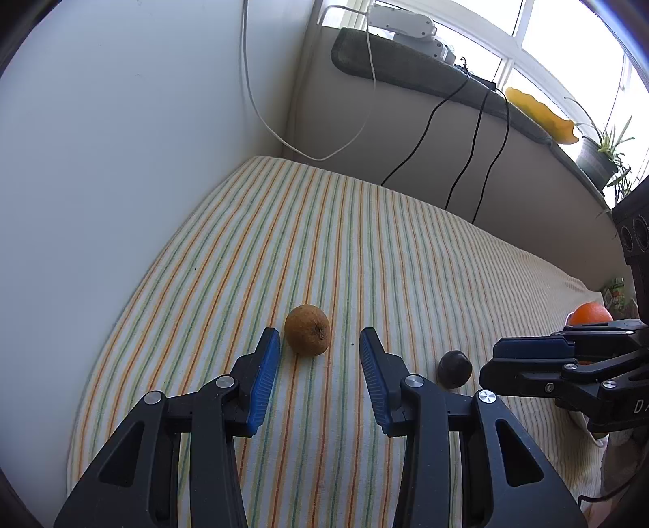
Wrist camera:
Tell me the distance from the viewpoint to the kiwi at x=307, y=329. -> Around 4.8 inches.
How broad is the kiwi at x=307, y=329? -> 0.9 inches, roughly.
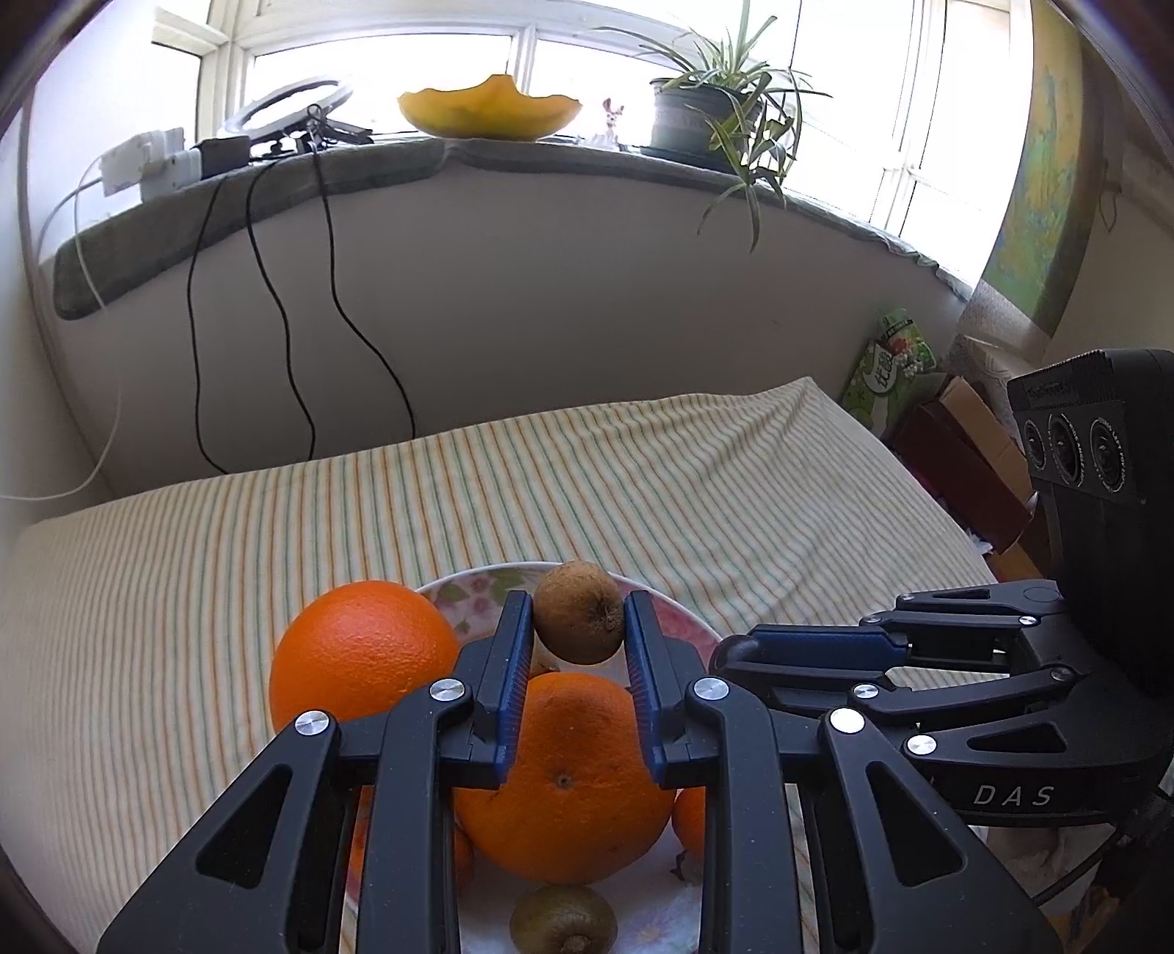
Tell me the distance from the viewpoint to the kiwi at x=577, y=597. -> Around 4.3 inches.
